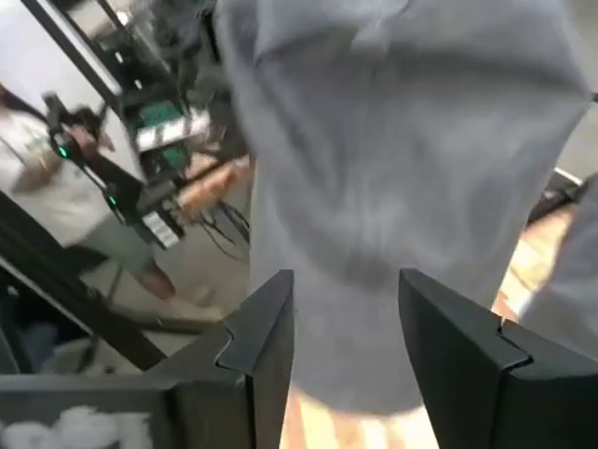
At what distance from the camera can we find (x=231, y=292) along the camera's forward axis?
2.42 meters

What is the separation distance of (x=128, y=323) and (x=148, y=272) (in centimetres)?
173.0

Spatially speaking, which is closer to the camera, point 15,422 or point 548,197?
point 15,422

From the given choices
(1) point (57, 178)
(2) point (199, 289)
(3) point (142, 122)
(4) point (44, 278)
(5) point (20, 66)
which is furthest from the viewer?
(5) point (20, 66)

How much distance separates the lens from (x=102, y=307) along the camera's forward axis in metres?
0.60

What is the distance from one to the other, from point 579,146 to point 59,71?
364.2 centimetres

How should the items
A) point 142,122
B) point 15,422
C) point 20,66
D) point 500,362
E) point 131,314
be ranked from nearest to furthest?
point 15,422, point 500,362, point 142,122, point 131,314, point 20,66

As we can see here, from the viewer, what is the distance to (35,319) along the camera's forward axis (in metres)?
2.71

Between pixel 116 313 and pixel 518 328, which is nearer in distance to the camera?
pixel 518 328

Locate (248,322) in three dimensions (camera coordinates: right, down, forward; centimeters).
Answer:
(-0.9, 1.8, 7.5)

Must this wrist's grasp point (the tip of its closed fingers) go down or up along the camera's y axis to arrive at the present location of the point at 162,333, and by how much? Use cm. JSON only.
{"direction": "down", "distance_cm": 15.4}

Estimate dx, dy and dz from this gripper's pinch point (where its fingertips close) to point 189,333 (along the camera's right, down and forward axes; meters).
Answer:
(-0.188, 0.156, 0.543)

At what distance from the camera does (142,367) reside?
0.67 m

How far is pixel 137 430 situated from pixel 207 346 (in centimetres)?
3.2

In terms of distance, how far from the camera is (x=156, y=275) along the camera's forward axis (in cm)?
228.6

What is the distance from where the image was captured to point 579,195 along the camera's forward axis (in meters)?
0.61

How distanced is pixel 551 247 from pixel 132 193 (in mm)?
1755

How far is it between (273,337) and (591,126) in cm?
252.3

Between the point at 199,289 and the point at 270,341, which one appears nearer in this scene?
the point at 270,341

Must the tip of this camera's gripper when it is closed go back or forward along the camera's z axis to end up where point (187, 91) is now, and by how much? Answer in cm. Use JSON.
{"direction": "forward", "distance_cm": 17.7}

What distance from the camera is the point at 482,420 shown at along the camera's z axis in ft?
0.21

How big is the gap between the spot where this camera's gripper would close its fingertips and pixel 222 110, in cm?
19.9

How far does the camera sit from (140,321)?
63.2cm

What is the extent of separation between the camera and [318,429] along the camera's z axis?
58.0 centimetres

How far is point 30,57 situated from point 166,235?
2.35 m

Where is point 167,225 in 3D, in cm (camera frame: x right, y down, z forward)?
(-58.5, 0.2, 183.1)

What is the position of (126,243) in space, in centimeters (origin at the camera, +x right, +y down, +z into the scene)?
(-89.3, 9.9, 213.1)
